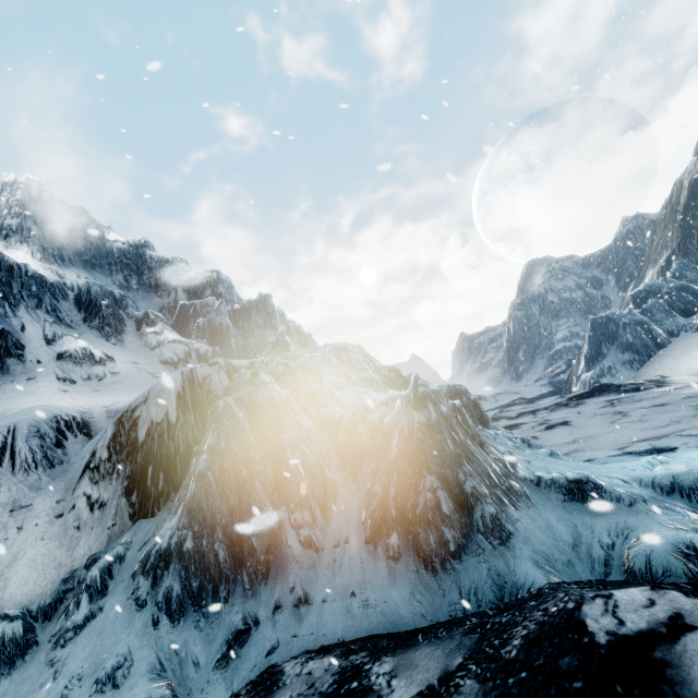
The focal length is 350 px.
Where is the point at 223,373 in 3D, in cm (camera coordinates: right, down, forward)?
(-303, 59, 838)

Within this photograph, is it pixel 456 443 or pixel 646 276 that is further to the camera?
pixel 646 276

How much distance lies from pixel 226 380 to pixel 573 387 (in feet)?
126

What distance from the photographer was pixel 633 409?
16594mm

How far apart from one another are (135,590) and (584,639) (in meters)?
5.72

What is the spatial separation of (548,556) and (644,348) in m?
37.0

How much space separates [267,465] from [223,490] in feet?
2.89

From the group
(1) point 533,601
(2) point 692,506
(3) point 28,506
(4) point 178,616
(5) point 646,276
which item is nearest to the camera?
(1) point 533,601

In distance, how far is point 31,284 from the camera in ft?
60.7

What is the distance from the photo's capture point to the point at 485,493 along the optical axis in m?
5.49

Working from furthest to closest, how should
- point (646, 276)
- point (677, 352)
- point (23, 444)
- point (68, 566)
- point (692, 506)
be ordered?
point (646, 276), point (677, 352), point (23, 444), point (68, 566), point (692, 506)

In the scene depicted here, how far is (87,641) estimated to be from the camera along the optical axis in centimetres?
461

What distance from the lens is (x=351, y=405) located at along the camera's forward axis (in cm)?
835

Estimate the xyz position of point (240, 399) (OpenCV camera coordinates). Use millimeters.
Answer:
(-2348, 1097, 7551)

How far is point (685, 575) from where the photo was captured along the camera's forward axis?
3.70 meters

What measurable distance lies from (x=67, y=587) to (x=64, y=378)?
11.5 meters

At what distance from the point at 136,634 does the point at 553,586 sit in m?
5.17

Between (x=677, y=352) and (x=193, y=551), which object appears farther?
(x=677, y=352)

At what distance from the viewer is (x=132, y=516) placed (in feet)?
21.1

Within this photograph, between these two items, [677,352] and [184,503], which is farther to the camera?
[677,352]

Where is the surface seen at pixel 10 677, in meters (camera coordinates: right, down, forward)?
(-4.30, 4.17, 4.43)

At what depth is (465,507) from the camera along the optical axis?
5.35 metres

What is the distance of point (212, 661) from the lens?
14.3 feet
